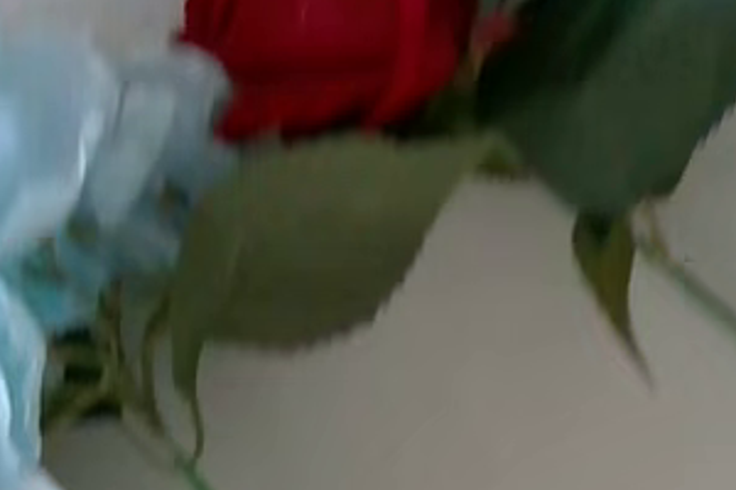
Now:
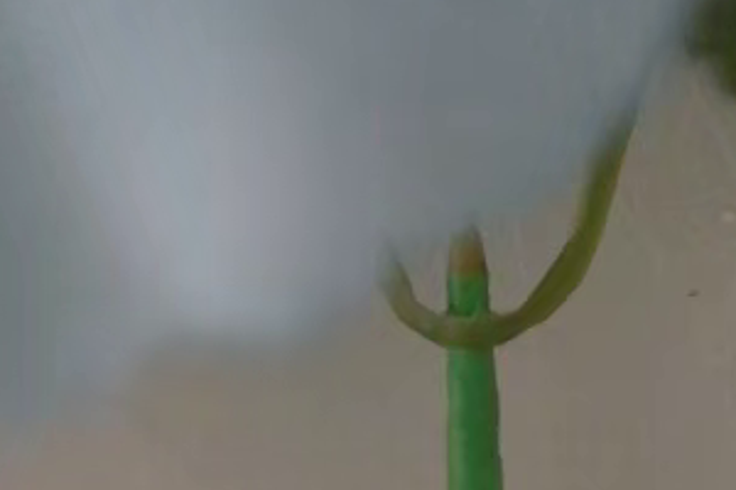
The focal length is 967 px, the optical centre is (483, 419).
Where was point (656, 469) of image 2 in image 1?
[286, 445]
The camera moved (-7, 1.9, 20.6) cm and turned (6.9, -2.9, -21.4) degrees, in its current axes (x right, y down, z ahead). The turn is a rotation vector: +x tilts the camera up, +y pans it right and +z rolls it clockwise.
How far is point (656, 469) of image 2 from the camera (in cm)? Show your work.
Same point in image 1: (286, 445)
Lens distortion: small
With the camera's turn undone = (286, 445) rotated by (-6.9, 2.9, 21.4) degrees = (317, 494)
Shift in x = 317 - 656 = -339 px
Pixels from centre = 317 - 483 = -166 px
Depth = (focal length × move right - pixels from centre × move ahead) / shift = (967 × (-7) - (-166) × 20.6) / (-339) = (-6769 - (-3419.6)) / (-339) = -3349.4 / (-339) = 9.9 cm
